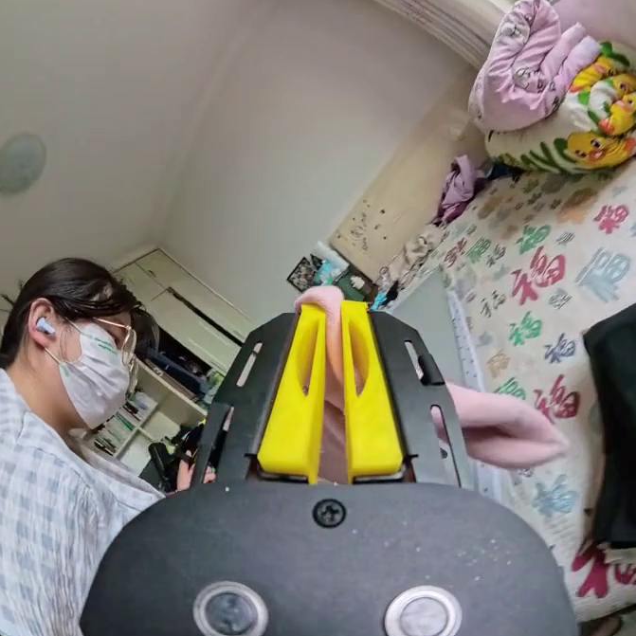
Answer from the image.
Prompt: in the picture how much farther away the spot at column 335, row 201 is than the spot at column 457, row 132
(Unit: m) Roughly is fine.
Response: About 0.8 metres

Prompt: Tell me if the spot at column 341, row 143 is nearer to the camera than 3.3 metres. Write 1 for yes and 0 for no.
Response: 1

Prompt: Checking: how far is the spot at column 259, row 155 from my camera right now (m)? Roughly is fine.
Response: About 2.7 metres

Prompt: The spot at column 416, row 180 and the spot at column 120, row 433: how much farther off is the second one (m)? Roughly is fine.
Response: About 0.5 metres

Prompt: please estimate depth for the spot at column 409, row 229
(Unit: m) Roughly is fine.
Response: About 2.5 metres

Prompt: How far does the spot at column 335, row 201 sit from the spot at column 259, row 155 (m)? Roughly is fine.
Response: About 1.0 metres

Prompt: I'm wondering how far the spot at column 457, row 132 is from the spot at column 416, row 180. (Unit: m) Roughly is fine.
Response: About 0.6 metres

